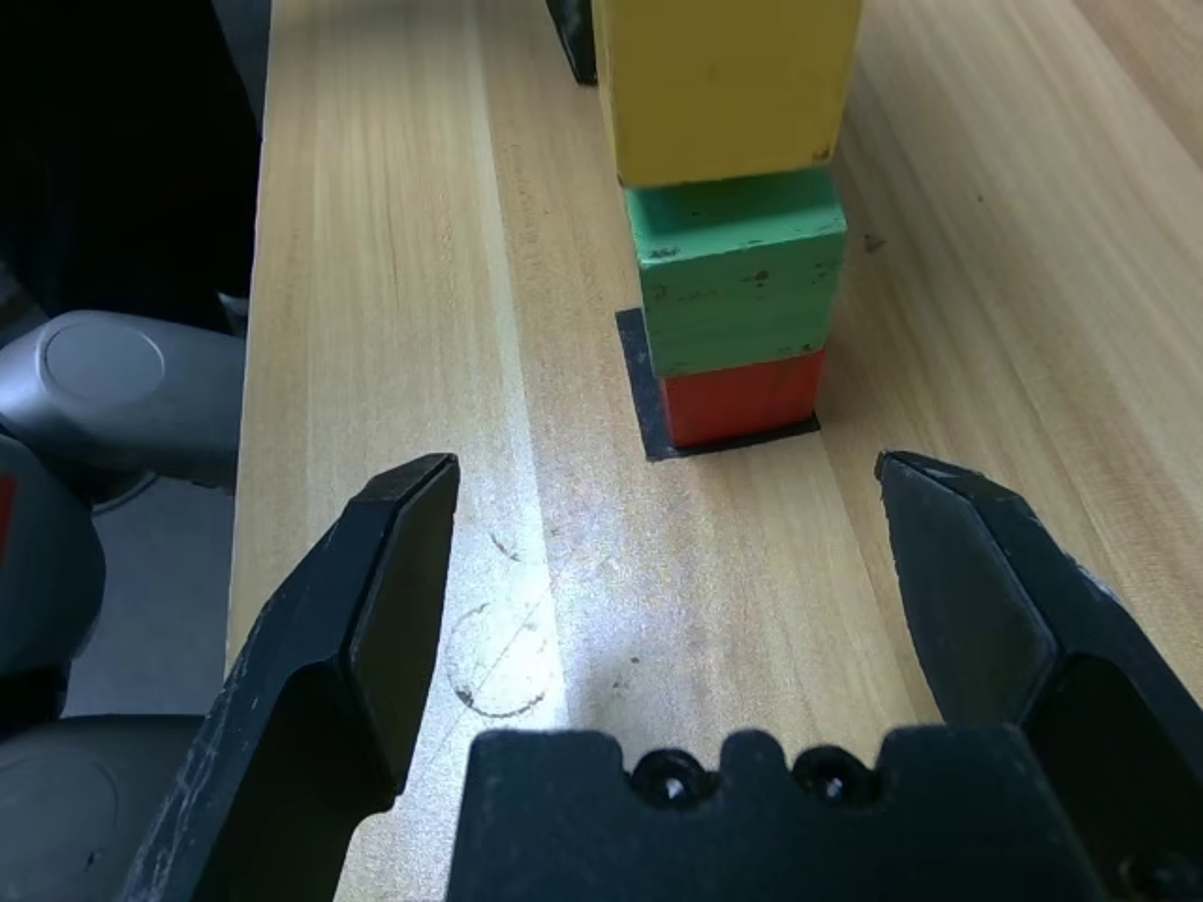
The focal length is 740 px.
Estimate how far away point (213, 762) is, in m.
0.068
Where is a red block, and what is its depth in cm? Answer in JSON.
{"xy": [743, 401], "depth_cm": 19.1}
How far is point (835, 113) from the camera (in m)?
0.126
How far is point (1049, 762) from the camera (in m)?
0.082
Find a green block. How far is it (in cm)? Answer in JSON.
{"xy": [732, 275], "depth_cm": 14.7}
